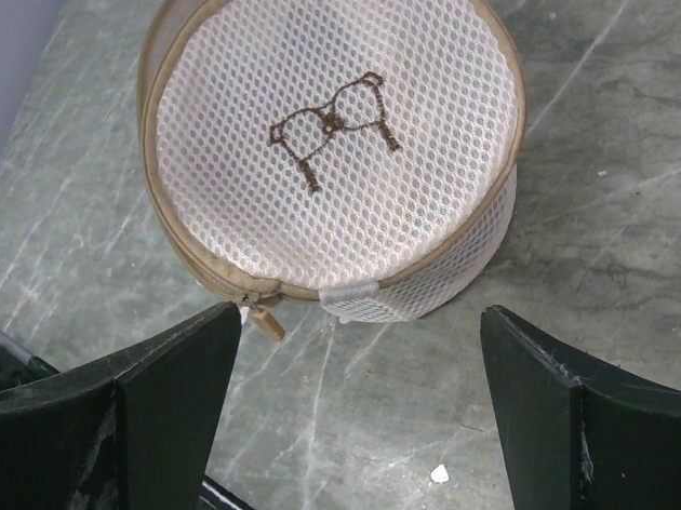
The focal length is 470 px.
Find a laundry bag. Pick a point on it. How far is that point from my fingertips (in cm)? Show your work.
Where the fingertips would meet: pixel (360, 316), depth ~ 14.9 cm
Laundry bag: pixel (333, 108), depth ~ 20.4 cm
Forward = object depth - fingertip depth = 20.4 - 14.9 = 5.5 cm
Right of the fingertips ~ -1.4 cm
Down from the fingertips ~ -8.3 cm
Distance = sqrt(forward**2 + right**2 + down**2) = sqrt(5.5**2 + (-1.4)**2 + (-8.3)**2) = 10.1 cm
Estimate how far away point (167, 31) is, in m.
0.21
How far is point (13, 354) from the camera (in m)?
0.48
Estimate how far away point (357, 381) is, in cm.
28.6
